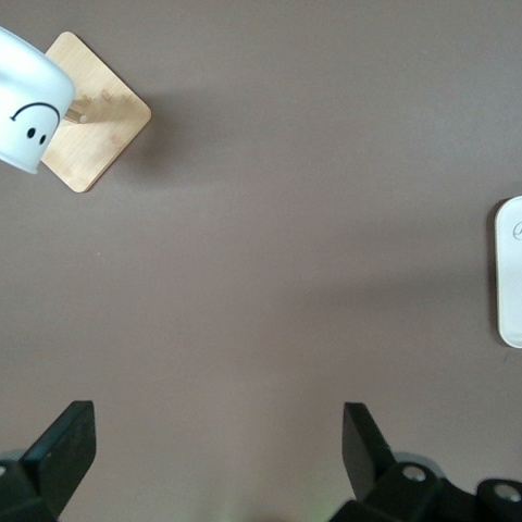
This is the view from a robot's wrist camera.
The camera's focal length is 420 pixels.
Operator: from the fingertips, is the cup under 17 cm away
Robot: nope
